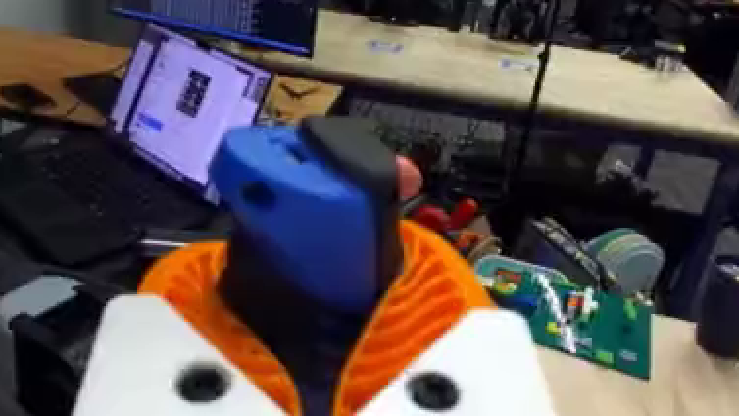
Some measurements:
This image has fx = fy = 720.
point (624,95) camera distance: 2.36 m
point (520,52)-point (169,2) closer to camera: point (169,2)
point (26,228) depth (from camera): 0.89 m
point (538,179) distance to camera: 2.47 m
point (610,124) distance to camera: 2.15 m
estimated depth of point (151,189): 1.04 m
